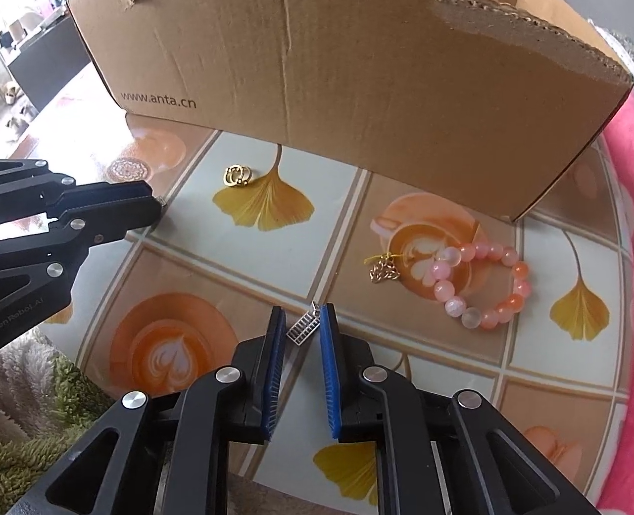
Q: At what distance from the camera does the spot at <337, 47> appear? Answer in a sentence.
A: The spot at <337, 47> is at a depth of 0.098 meters.
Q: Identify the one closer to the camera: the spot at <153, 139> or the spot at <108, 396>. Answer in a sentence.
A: Of the spot at <108, 396> and the spot at <153, 139>, the one nearer the lens is the spot at <108, 396>.
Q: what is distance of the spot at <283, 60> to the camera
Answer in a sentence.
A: Seen from the camera, the spot at <283, 60> lies at a depth of 0.111 meters.
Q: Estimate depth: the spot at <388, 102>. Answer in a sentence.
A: The camera is separated from the spot at <388, 102> by 0.114 meters.
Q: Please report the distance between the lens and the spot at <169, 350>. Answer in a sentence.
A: From the viewpoint of this photo, the spot at <169, 350> is 0.120 meters away.
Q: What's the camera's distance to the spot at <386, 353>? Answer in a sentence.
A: The estimated depth of the spot at <386, 353> from the camera is 0.123 meters.
